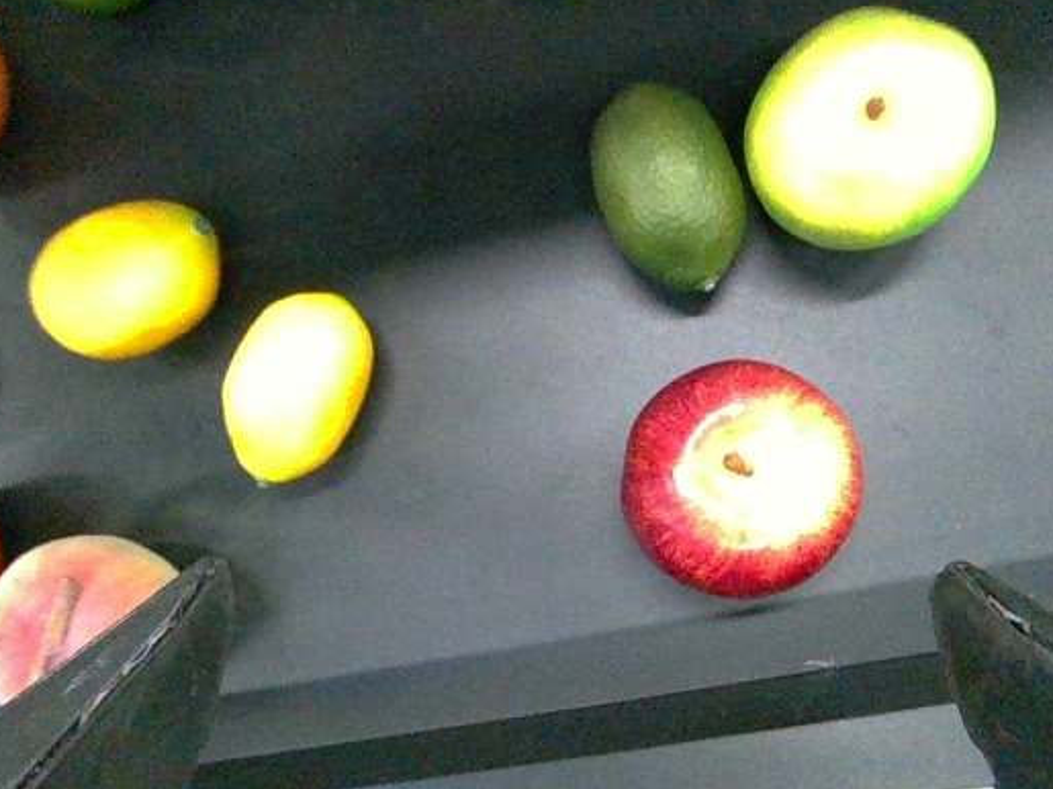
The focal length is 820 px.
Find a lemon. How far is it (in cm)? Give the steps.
Pixel: (295, 383)
Edge pixels: (251, 474), (340, 297)
Size in the image = sqrt((340 - 251)**2 + (474 - 297)**2) = 198 px
True size ~ 8.3 cm
Distance from the camera = focal length * true size / size in the image = 820 * 8.3 / 198 = 34.4 cm
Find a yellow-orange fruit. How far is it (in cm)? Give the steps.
Pixel: (123, 276)
Edge pixels: (39, 323), (215, 235)
Size in the image = sqrt((215 - 39)**2 + (323 - 235)**2) = 197 px
True size ~ 8.5 cm
Distance from the camera = focal length * true size / size in the image = 820 * 8.5 / 197 = 35.4 cm
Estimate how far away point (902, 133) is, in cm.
27.3
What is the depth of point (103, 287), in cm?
34.9
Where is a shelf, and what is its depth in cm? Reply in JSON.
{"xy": [469, 522], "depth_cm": 34.9}
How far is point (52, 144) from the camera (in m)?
0.43
